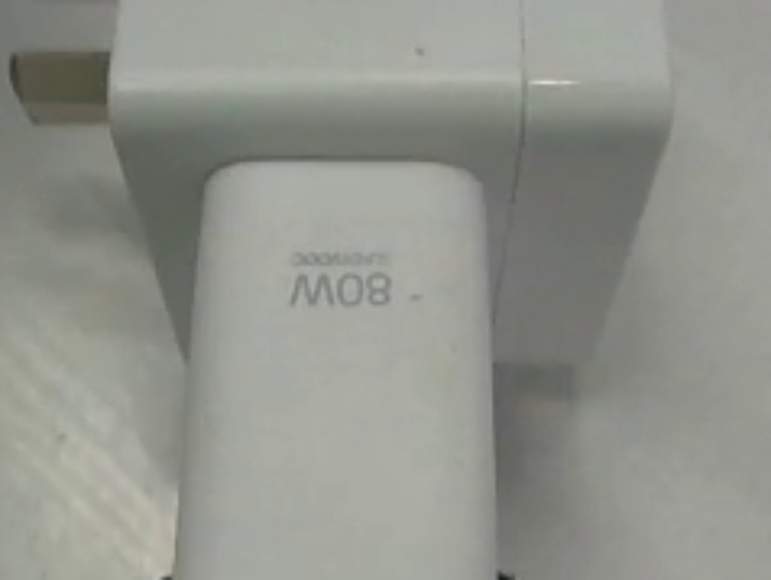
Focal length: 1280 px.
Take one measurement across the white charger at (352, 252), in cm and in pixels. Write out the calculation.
True size ≈ 5.5 cm
Edges: (153, 252), (626, 252)
Apparent size = 626 - 153 = 473 px
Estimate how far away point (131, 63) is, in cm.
12.8
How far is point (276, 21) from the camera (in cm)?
13.0
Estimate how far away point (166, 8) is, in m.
0.131
